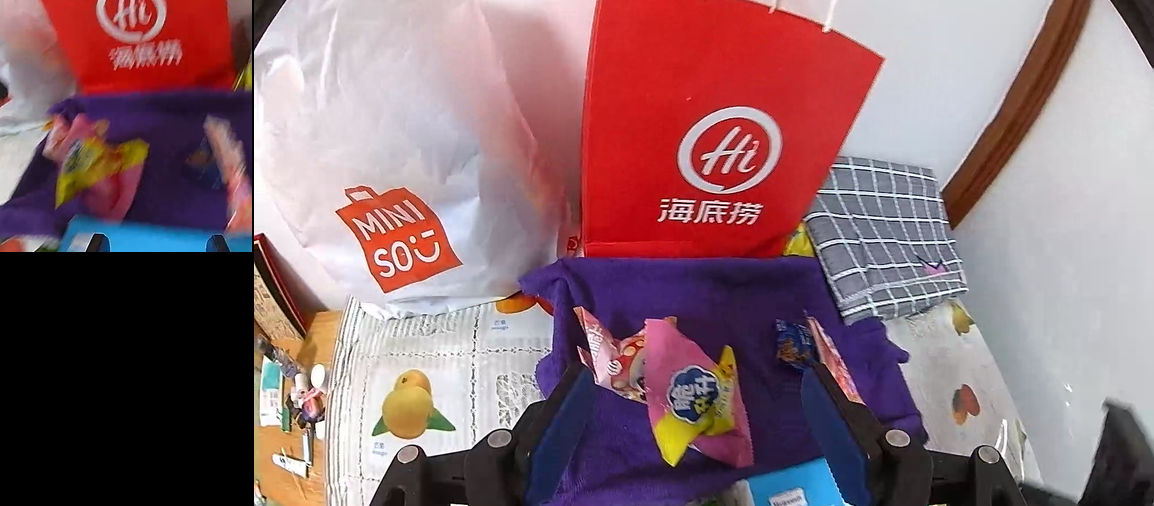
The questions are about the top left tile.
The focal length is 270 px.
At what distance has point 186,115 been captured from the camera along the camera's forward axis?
357 millimetres

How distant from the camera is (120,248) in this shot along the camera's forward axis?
7.35 inches

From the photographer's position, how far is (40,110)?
0.434m

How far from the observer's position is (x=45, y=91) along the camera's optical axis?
1.373 feet

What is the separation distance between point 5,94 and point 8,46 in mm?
214

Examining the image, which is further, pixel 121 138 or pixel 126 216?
pixel 121 138

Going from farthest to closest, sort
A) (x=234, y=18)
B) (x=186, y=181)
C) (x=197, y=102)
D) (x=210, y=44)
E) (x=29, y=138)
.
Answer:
(x=29, y=138)
(x=234, y=18)
(x=197, y=102)
(x=210, y=44)
(x=186, y=181)

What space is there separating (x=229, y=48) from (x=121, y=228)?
24.8cm

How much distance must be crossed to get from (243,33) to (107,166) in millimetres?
289

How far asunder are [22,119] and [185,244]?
0.364 m

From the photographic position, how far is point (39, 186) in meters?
0.331

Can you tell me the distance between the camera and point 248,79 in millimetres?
333

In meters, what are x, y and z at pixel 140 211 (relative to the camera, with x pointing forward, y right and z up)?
(0.270, 0.014, -0.088)

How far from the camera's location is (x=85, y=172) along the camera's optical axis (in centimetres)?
26.1

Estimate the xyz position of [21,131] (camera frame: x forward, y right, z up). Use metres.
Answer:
(0.477, -0.192, -0.005)

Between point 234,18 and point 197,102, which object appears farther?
point 234,18

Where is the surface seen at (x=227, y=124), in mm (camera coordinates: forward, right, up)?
(323, 125, 5)

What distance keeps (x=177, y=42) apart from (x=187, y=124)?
10.6cm

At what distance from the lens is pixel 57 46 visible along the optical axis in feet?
1.403

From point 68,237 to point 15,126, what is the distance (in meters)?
0.321

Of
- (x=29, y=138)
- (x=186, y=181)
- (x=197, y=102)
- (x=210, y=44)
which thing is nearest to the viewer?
(x=186, y=181)

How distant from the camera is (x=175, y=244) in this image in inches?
6.97
